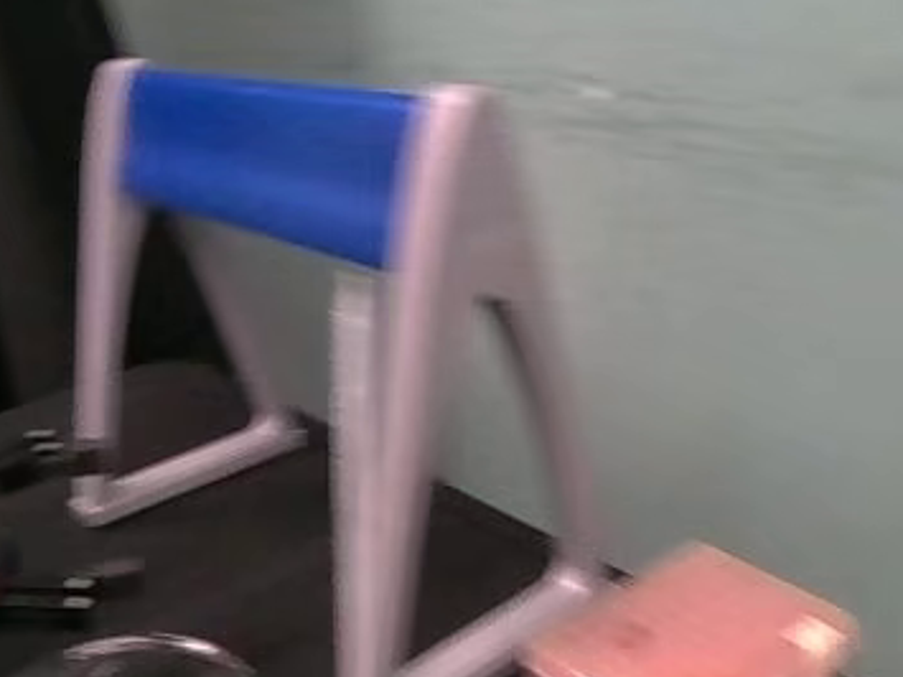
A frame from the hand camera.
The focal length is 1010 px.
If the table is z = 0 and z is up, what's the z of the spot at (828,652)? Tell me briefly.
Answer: It's 4.8 centimetres up.
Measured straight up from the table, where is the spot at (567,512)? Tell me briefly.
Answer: It's 6.6 centimetres up.
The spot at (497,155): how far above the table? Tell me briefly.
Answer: It's 24.8 centimetres up.
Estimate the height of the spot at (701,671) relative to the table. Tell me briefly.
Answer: It's 5.4 centimetres up.
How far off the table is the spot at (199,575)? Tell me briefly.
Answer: Its height is 0.0 centimetres.
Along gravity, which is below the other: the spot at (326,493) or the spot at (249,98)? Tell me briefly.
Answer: It's the spot at (326,493).
